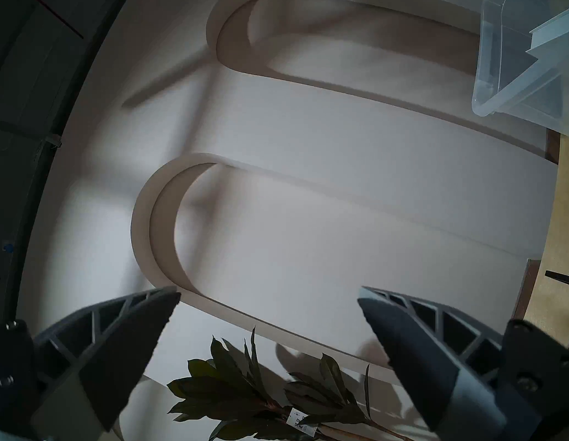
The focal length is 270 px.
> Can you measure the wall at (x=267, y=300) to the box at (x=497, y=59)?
4.6 ft.
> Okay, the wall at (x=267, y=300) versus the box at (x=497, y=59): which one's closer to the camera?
The box.
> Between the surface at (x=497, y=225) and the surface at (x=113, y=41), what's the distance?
8.6 ft.
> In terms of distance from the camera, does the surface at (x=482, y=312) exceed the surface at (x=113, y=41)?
No.
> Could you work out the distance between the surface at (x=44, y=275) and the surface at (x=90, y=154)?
2.9 ft.
